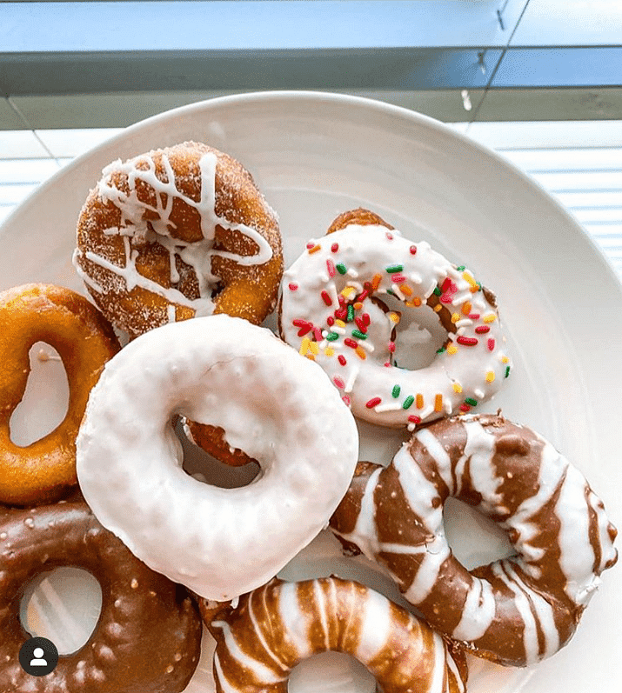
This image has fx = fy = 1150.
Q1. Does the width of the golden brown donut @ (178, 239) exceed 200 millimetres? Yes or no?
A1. no

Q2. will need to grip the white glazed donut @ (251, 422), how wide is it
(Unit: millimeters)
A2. 85

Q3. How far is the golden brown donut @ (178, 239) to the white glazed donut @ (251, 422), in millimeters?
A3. 78

